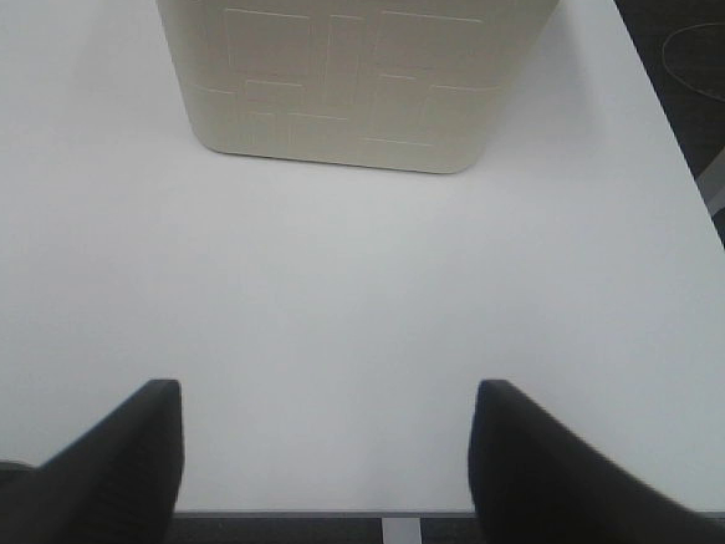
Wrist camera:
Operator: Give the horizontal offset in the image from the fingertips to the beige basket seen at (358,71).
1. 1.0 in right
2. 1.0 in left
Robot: 1
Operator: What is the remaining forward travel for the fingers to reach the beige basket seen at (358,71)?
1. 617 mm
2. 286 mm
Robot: 2
